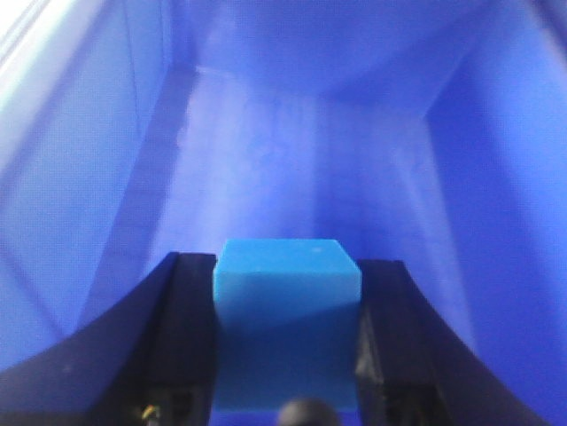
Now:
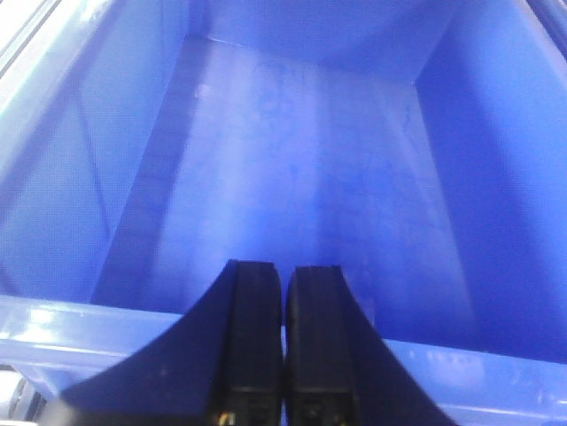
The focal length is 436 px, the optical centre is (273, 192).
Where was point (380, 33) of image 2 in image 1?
[388, 63]
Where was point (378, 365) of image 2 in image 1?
on the gripper
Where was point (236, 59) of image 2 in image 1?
[227, 90]
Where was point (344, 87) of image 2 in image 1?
[346, 122]
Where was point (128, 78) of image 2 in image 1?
[85, 147]
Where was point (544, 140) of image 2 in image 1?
out of view
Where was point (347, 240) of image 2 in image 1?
hidden
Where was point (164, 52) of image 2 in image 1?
[140, 94]
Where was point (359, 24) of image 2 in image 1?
[364, 53]
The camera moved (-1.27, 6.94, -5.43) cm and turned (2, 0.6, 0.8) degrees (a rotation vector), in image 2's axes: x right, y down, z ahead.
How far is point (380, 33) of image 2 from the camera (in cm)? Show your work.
Same point in image 1: (388, 63)
Lens distortion: small
Without the rotation = (388, 63) rotated by (-2, -0.6, -0.8) degrees = (380, 78)
Shift in y = 78 - 33 = 45 px
Pixels from centre = 78 - 192 = -114 px
Depth = (focal length × move down - pixels from centre × move ahead) / shift = (436 × 6.94 - (-114) × (-5.43)) / 45 = (3025.84 - 619.02) / 45 = 2406.82 / 45 = 53.5 cm
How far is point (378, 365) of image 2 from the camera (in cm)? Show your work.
Same point in image 1: it moves with the camera, so can't triangulate
Depth ≈ 7.8 cm
